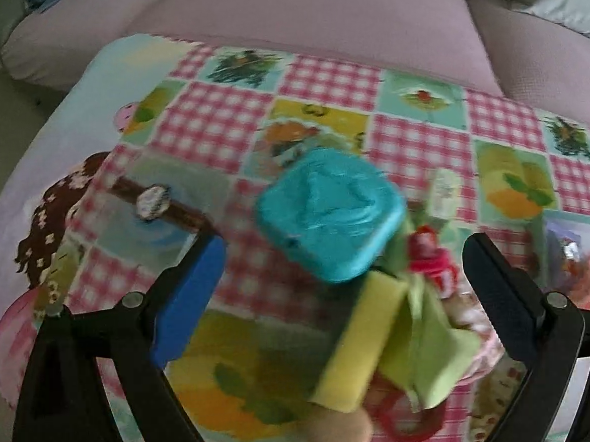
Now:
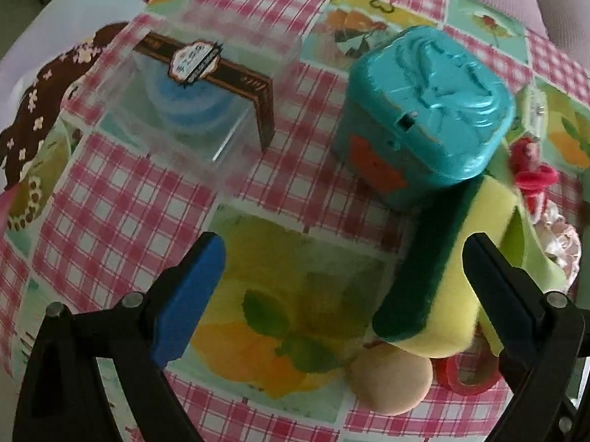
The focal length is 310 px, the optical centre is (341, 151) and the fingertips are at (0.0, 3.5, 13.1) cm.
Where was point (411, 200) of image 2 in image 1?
[329, 291]
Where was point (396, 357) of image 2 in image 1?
[331, 413]
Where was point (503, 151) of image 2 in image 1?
[405, 240]
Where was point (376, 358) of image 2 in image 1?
[319, 413]
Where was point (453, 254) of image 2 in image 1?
[346, 337]
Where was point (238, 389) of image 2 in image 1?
[216, 437]
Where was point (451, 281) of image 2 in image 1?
[344, 359]
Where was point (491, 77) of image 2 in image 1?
[377, 183]
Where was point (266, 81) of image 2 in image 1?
[202, 216]
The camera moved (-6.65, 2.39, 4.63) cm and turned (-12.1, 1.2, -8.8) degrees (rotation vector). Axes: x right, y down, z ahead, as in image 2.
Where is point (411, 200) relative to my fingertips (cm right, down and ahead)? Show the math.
Same point in image 1: (329, 291)
Lens distortion: small
With the camera's turn undone = (329, 291) rotated by (12.1, -1.2, 8.8) degrees = (308, 215)
Shift in x = 308 - 411 = -103 px
Pixels from centre = 308 - 341 = -33 px
Depth = (focal length × move right - pixels from centre × move ahead) / shift = (310 × (-6.65) - (-33) × 4.63) / (-103) = (-2061.5 - (-152.79)) / (-103) = -1908.71 / (-103) = 18.5 cm
Right of the camera = (x - centre x) × depth / focal length = (411 - 341) × 18.5 / 310 = 4.2 cm
Down from the camera = (y - centre y) × depth / focal length = (200 - 151) × 18.5 / 310 = 2.9 cm
Offset = (right, down, depth) - fingertips = (4.2, 2.9, 18.5) - (0.0, 3.5, 13.1) = (4.2, -0.6, 5.4) cm
Would the fingertips close on that exact spot? no
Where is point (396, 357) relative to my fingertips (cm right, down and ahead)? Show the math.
Same point in image 1: (331, 413)
Lens distortion: too large to triangulate
Estimated depth ≈ 14.6 cm
Right of the camera ≈ 3.1 cm
Down from the camera ≈ 11.7 cm
Offset = (right, down, depth) - fingertips = (3.1, 11.7, 14.6) - (0.0, 3.5, 13.1) = (3.1, 8.2, 1.5) cm
Would the fingertips close on that exact spot? no
